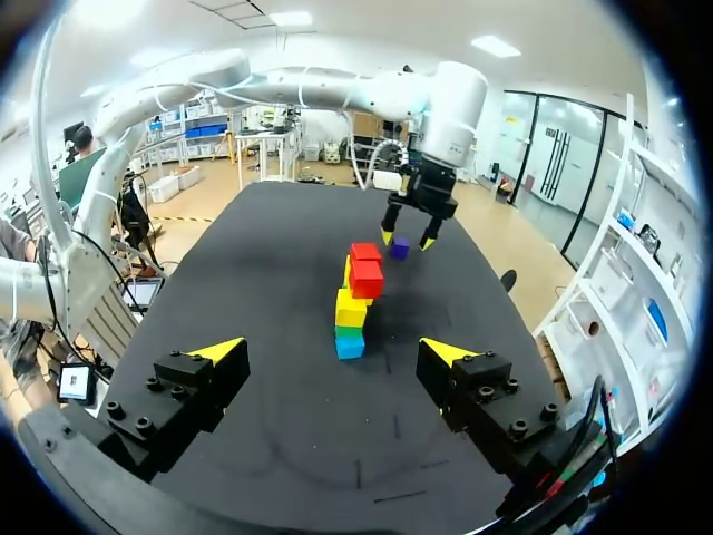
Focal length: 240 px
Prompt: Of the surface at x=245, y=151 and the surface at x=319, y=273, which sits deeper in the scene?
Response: surface at x=245, y=151

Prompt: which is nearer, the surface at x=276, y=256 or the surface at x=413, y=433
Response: surface at x=413, y=433

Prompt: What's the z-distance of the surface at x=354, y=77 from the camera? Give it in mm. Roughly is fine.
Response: 298

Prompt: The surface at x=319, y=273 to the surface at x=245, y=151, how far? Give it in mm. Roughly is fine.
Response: 4104

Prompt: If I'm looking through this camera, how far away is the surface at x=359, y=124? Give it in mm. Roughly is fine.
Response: 3035

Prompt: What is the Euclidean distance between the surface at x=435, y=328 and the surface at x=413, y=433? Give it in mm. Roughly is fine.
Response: 171

